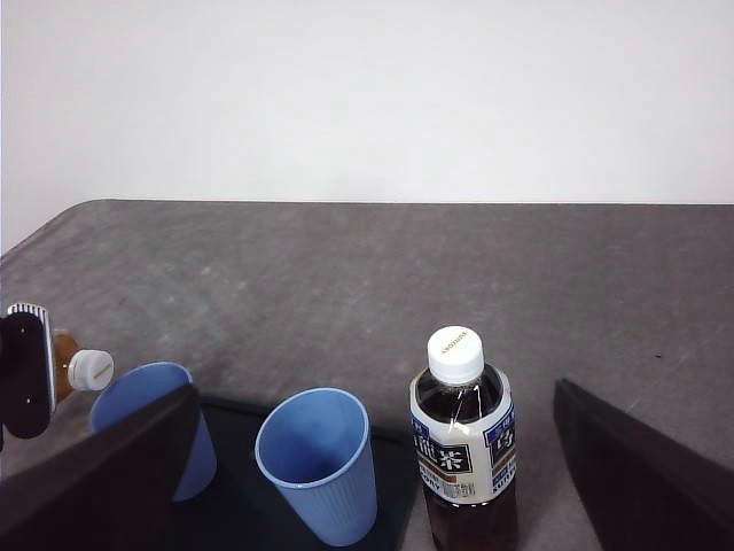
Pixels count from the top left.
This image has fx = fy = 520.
- Which sideways nudge to the bottle near x=462, y=410 is the risky one with the blue cup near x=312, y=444 nearby, left or right from the camera's view? Format: JSON
- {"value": "left"}
- If you push the blue cup sideways from its right side, as seen from the camera, does it move away from the gripper or toward the gripper? Format: JSON
- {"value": "away from the gripper"}
- Which direction, left or right, do you sweep the bottle near x=462, y=410 to get it farther from the gripper, as the camera sees it? Format: JSON
- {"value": "right"}
